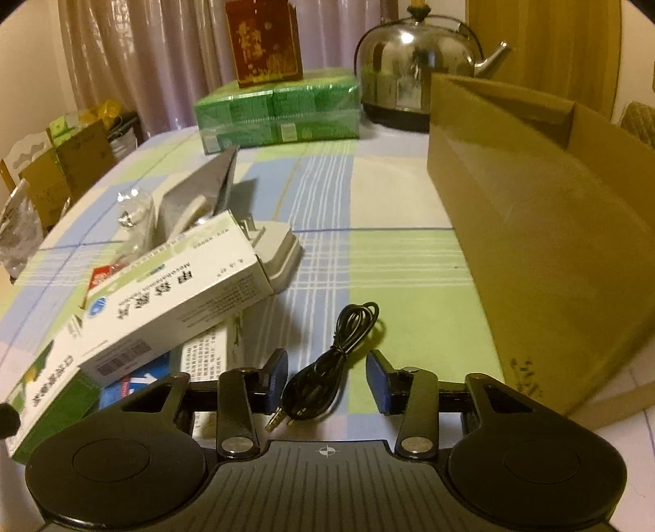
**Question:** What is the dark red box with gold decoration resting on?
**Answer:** It is resting on the green plastic-wrapped package.

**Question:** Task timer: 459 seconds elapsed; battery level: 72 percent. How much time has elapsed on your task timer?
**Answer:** 459 seconds have elapsed on the task timer.

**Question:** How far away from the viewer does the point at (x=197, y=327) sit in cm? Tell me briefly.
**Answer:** Around 14.7 cm.

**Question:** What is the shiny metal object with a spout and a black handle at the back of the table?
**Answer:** A kettle

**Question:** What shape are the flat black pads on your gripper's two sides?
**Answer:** The pads are round.

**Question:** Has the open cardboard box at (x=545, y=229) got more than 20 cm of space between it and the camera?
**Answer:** no

